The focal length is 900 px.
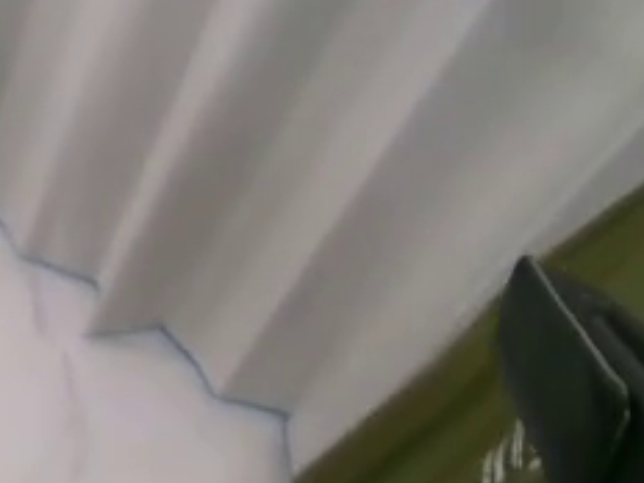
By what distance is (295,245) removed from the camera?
1.305 meters

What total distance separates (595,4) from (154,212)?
62.1 cm

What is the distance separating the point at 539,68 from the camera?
1.088 meters

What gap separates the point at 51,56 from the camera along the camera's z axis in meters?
1.323

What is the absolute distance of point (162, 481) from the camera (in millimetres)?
1317

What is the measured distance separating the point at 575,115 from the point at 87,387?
77.3cm

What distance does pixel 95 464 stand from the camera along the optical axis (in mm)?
1273

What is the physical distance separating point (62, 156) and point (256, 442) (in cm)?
55.7

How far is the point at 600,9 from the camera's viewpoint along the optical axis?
1.032 m

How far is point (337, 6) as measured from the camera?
1134 mm

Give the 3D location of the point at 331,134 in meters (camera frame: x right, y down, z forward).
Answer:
(0.005, -0.138, 1.226)

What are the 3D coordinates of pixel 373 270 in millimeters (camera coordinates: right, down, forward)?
(63, 42, 1305)

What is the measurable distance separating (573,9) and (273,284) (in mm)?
538

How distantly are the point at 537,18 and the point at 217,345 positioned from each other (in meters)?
0.685

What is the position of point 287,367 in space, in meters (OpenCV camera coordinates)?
(-0.059, 0.200, 1.442)

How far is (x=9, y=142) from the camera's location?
1.417m

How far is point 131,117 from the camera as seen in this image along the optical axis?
131.5 centimetres

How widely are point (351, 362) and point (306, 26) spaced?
20.34 inches
